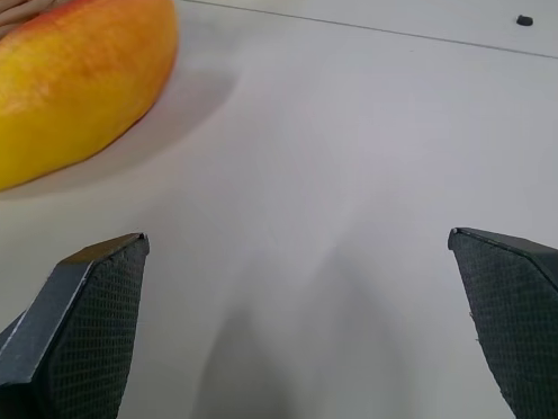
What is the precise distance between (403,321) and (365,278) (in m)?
0.019

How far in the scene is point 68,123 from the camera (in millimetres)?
161

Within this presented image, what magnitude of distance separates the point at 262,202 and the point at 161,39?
0.084 meters

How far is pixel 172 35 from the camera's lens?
20.0cm

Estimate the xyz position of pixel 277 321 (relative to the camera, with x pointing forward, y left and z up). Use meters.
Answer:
(0.137, 0.001, -0.035)

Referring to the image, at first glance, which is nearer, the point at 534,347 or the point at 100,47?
the point at 534,347

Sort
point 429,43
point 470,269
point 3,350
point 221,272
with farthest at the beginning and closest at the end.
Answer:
point 429,43 > point 221,272 > point 470,269 > point 3,350

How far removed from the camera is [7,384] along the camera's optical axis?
53mm

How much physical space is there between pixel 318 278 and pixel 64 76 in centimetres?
11.5

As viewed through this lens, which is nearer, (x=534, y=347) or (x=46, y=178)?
(x=534, y=347)

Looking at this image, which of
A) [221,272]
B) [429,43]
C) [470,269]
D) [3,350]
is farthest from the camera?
[429,43]

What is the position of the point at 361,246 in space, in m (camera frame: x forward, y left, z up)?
(0.160, -0.029, -0.013)

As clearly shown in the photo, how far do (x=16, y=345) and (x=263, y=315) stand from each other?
0.088 m

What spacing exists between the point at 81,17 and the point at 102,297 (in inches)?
5.32

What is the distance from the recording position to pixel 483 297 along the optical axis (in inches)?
3.50

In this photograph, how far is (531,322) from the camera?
7.3 centimetres

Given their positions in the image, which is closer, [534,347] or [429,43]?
[534,347]

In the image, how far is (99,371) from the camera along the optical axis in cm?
6.8

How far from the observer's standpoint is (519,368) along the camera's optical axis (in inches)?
2.98

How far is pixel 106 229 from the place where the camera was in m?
0.162

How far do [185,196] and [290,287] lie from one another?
0.197 feet

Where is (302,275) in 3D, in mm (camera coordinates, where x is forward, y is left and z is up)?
(151, -8, -22)

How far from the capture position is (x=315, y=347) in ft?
0.432
